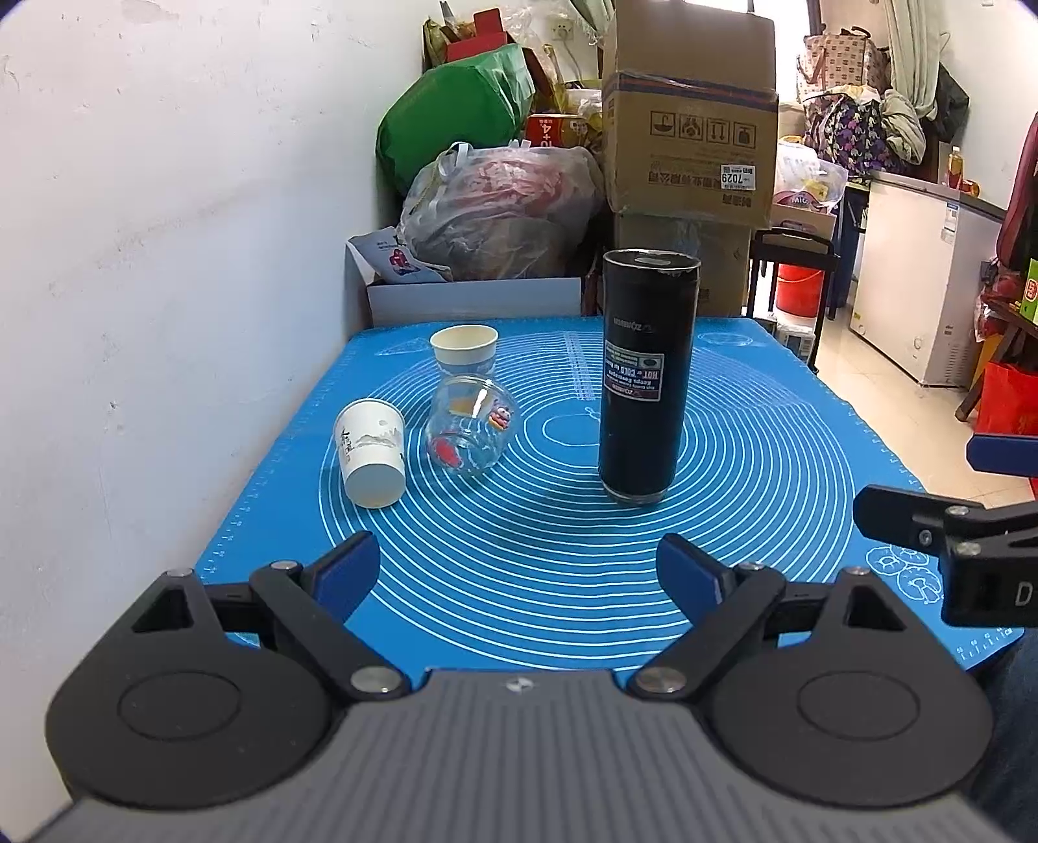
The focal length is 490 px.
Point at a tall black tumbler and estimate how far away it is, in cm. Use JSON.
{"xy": [650, 288], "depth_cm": 29.5}
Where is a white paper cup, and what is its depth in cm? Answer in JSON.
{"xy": [369, 425], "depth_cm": 40.1}
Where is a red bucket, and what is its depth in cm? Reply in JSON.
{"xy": [798, 288], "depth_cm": 215.1}
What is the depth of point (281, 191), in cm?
50.6
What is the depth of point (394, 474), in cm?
38.4
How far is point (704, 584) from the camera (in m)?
0.10
